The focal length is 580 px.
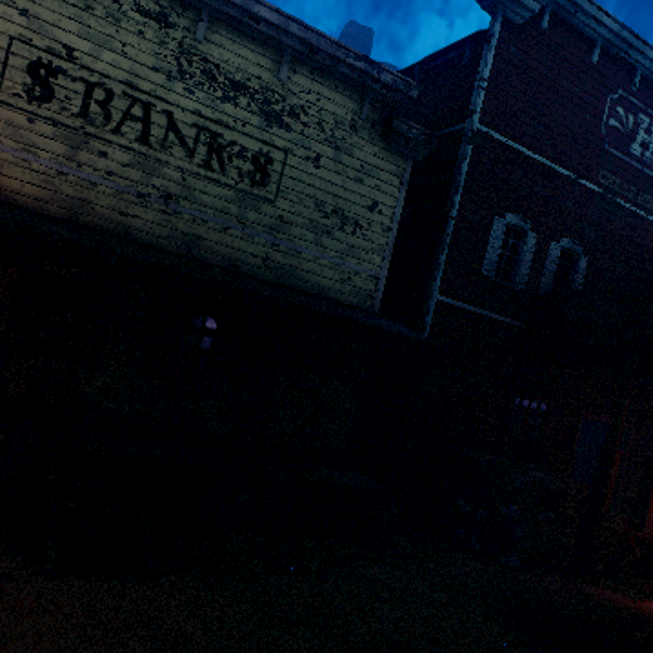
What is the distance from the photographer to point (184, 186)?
10.2 metres

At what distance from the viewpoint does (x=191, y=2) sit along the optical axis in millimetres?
9963

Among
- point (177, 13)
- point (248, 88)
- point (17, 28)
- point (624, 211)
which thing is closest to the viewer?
point (17, 28)

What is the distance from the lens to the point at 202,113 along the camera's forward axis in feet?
33.8

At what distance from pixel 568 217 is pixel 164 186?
10.6 meters

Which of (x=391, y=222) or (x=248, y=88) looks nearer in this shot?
(x=248, y=88)

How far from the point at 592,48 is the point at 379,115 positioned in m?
6.99

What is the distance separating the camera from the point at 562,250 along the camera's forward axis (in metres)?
15.7

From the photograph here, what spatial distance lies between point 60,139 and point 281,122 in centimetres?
404

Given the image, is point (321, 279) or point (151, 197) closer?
point (151, 197)

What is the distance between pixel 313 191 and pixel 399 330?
329 cm

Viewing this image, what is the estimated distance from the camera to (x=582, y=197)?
15.9 metres

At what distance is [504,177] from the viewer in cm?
1438

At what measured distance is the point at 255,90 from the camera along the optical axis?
10.8 metres

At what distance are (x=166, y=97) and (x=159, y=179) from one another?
1.40m

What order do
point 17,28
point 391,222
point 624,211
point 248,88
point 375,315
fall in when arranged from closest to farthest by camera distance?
point 17,28 → point 248,88 → point 375,315 → point 391,222 → point 624,211

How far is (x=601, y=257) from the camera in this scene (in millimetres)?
16425

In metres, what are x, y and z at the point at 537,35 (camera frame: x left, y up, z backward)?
(-4.88, 6.86, -14.62)

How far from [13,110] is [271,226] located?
15.6 ft

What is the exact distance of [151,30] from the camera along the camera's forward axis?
32.0 feet

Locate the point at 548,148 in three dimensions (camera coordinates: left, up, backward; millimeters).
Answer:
(-5328, 4340, -15106)

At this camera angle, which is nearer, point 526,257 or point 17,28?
point 17,28

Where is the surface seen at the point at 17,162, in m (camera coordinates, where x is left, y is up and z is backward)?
(4.88, 2.56, -8.74)
